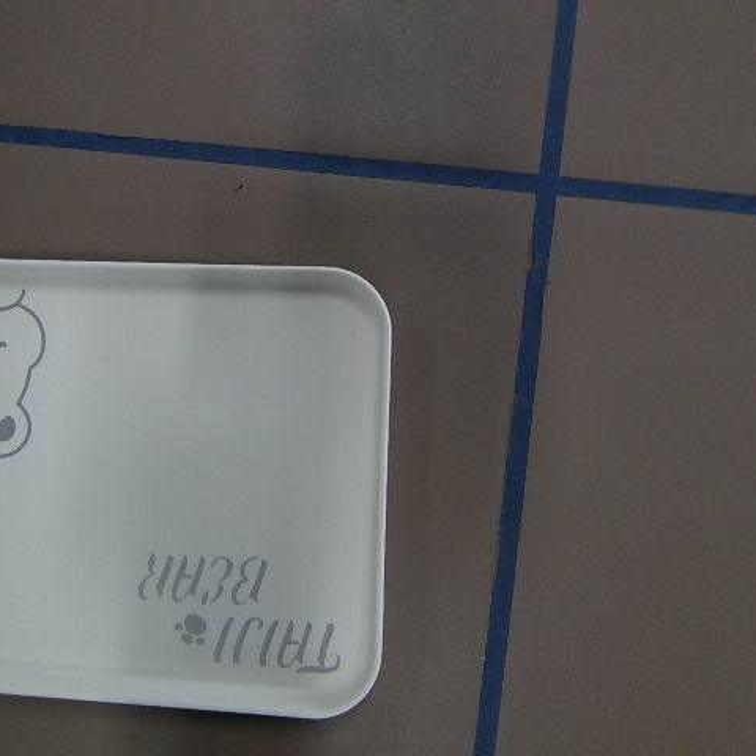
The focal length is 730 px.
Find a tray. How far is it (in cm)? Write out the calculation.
Position in the image: (93, 481)
Edge pixels: (83, 698), (95, 262)
Size in the image = sqrt((95 - 83)^2 + (698 - 262)^2) = 436 px
Real size: about 22.6 cm
Distance from the camera = focal length * real size / size in the image = 730 * 22.6 / 436 = 37.8 cm
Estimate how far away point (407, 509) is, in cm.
37.1
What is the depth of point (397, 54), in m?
0.39
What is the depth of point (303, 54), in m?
0.39
